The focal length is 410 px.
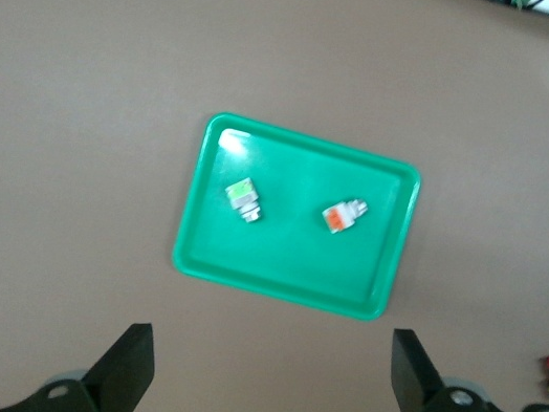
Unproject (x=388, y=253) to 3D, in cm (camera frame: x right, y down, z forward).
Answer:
(18.1, 7.5, 63.5)

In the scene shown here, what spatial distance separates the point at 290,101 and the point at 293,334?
372 mm

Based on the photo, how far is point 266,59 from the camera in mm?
622

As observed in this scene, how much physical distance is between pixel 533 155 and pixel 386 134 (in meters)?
0.250

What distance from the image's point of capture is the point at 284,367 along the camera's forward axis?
2.172ft

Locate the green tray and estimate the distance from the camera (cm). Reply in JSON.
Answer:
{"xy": [295, 258], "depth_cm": 64.8}

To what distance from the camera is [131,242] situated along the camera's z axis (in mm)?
645

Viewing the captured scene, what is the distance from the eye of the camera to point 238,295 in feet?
2.140

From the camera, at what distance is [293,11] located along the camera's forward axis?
0.616 m

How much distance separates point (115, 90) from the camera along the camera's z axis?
62.6cm

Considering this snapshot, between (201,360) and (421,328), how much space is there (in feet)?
1.186

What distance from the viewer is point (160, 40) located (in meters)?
0.620

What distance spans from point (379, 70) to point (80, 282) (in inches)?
22.57

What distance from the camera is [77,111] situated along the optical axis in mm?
629

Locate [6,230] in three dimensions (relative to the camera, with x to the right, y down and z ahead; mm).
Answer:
(-409, 37, 643)
